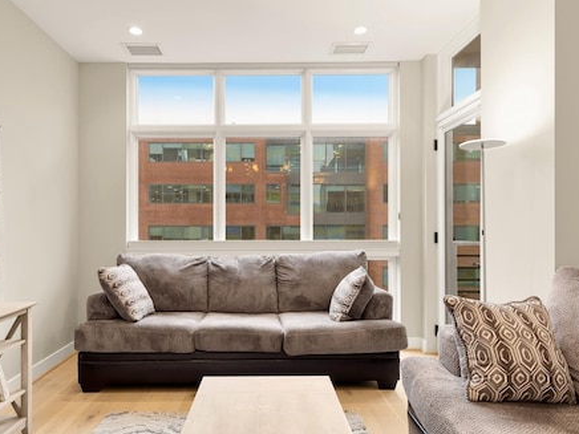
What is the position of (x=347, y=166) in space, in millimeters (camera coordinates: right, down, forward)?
(592, -521, 4754)

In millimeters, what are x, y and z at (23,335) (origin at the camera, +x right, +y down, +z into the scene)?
(-1552, 688, 2471)

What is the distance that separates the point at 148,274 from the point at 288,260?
1266 mm

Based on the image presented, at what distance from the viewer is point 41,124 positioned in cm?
366

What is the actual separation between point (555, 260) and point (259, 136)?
116 inches

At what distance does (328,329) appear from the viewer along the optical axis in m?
3.33

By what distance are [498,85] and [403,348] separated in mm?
1989

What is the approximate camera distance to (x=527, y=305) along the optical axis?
2.11 m

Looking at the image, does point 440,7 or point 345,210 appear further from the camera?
point 345,210

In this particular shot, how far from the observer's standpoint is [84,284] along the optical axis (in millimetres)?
4367

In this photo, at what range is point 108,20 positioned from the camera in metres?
3.60

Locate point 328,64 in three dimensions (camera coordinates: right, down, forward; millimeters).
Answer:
(387, -1546, 4671)

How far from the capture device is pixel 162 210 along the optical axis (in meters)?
4.60

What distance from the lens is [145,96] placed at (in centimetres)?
468

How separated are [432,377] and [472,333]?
0.33 metres

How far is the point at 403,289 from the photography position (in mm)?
4554

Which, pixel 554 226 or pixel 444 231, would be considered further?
pixel 444 231

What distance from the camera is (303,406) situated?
1.92 m

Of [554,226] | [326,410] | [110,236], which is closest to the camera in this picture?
[326,410]

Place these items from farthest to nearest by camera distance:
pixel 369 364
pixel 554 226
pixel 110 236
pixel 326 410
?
pixel 110 236 > pixel 369 364 > pixel 554 226 > pixel 326 410

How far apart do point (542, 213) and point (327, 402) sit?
5.79 ft

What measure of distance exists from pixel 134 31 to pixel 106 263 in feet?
7.22
